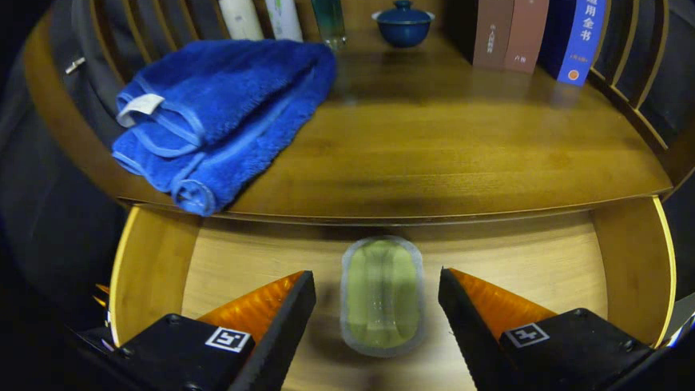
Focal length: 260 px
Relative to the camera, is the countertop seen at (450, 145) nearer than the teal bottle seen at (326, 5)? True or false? true
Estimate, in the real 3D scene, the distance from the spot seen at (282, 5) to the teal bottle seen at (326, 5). roughly 6.0 cm
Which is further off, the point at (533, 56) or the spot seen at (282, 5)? the spot seen at (282, 5)
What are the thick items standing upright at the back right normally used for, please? Reading
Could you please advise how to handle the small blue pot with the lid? Grip it gently by the body and keep it level so the lid doesn't slip off.
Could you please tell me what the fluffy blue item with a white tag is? A folded towel
